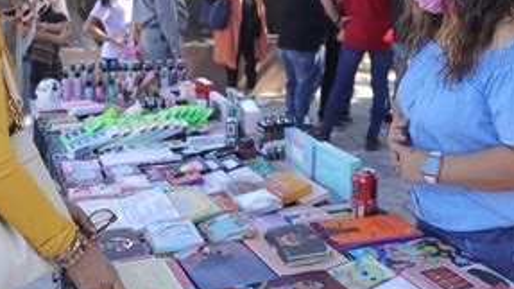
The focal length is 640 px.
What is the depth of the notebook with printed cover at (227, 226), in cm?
175.6
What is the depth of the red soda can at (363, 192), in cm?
183.6
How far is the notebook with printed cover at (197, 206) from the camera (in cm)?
192.3
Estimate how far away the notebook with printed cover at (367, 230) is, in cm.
170.8
